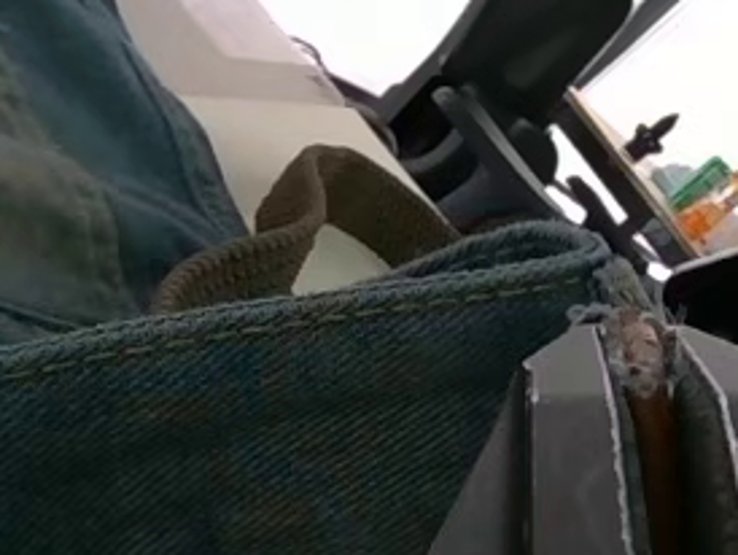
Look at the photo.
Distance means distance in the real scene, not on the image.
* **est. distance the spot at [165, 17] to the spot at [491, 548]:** 43.6 centimeters.
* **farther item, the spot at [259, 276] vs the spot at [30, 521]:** The spot at [259, 276].
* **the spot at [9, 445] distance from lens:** 11.2 centimeters.
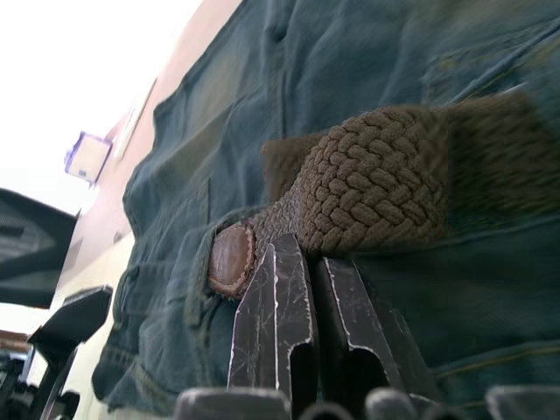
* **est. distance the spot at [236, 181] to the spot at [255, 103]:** 6.5 centimeters.
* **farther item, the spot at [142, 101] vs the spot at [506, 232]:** The spot at [142, 101].
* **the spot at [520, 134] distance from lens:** 9.3 centimeters.
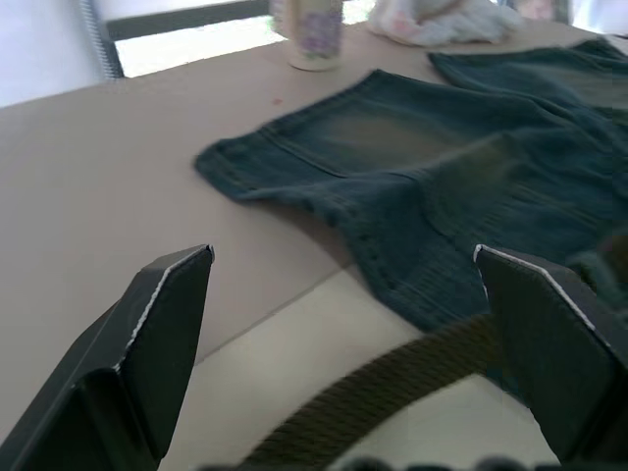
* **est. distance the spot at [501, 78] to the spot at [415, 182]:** 28.0 centimeters.
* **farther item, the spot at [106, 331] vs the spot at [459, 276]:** The spot at [459, 276].
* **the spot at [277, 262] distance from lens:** 23.2 centimeters.
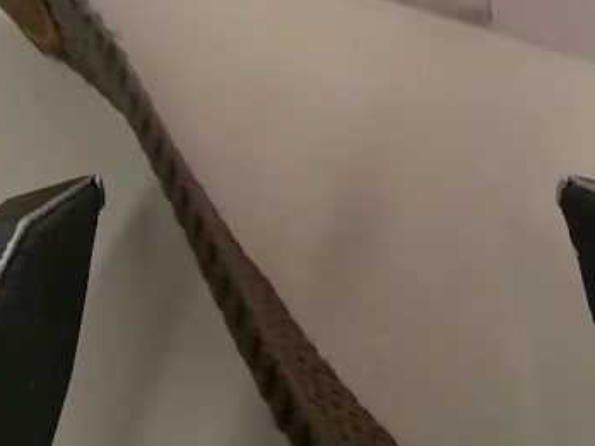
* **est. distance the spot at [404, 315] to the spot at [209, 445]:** 3.9 centimeters.
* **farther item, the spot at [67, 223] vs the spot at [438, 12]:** The spot at [438, 12].
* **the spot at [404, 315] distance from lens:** 11.4 centimeters.
